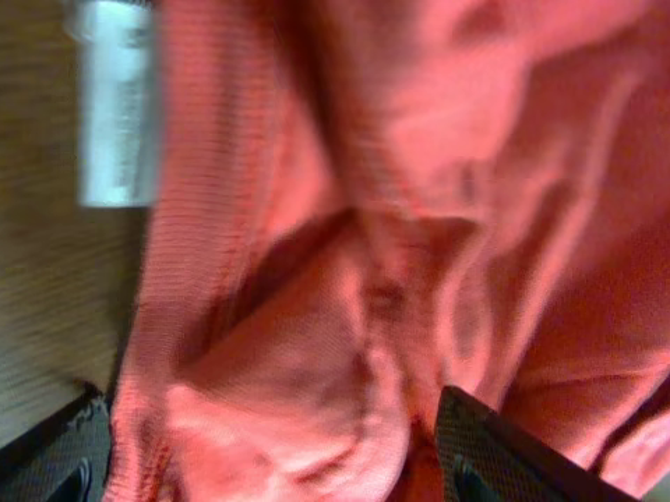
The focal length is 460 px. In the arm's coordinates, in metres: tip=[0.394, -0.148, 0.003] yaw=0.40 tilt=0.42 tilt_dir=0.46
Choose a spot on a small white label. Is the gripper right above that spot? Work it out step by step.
Small white label: pixel (113, 103)
Going straight down, the gripper lands at: (256, 390)
Error right in the image ≈ -0.022 m
Error up in the image ≈ 0.061 m
Image right, in the arm's axes = (cos(yaw), sin(yaw)) = (cos(0.40), sin(0.40)) = (0.921, 0.389)
Image up, in the arm's axes = (-sin(yaw), cos(yaw)) = (-0.389, 0.921)
Move = error right · image right + error up · image up = -0.022 · (0.921, 0.389) + 0.061 · (-0.389, 0.921) = (-0.044, 0.048) m
Target = tip + move = (0.394, -0.148) + (-0.044, 0.048) = (0.350, -0.100) m
Distance to move = √((-0.044)² + 0.048²) = 0.065 m
Lined up (within 0.02 m)? 0.065 ≥ 0.02, so no
